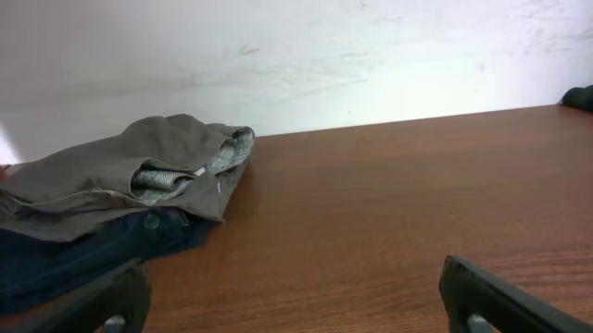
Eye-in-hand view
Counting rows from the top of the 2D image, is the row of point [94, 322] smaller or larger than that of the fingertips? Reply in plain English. The row number is larger for point [94, 322].
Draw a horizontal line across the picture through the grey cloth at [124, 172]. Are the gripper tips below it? Yes.
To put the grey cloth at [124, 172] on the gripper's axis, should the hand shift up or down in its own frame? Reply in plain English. Move the gripper down.
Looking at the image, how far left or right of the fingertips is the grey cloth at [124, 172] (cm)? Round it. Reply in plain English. For the grey cloth at [124, 172]: 18 cm left.
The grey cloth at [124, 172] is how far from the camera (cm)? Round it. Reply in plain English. It's roughly 30 cm from the lens.
